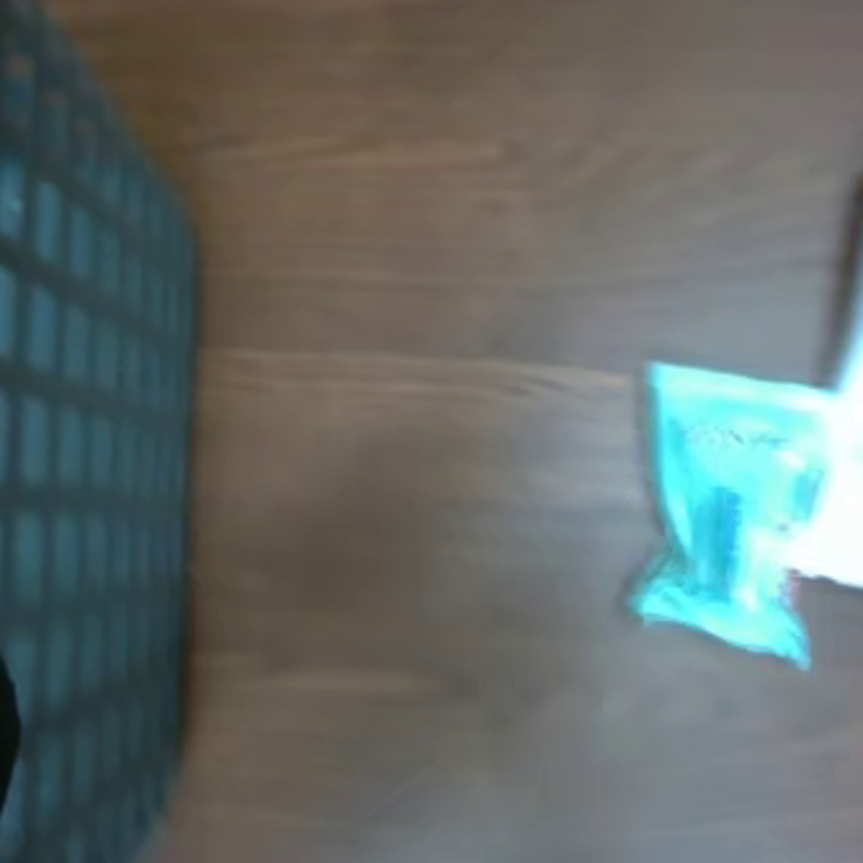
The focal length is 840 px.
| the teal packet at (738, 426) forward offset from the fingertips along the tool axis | 28.5 centimeters |
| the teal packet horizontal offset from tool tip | right by 14.2 centimeters |
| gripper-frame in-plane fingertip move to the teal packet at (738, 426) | right by 14.2 centimeters, then down by 11.5 centimeters |
